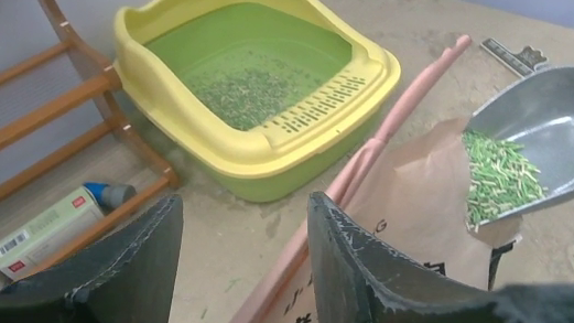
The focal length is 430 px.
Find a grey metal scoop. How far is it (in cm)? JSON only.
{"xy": [556, 111], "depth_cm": 27.2}
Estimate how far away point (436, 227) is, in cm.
21.3
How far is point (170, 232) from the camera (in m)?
0.123
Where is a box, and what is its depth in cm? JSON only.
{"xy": [21, 251], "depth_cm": 44.4}
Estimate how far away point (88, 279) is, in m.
0.077
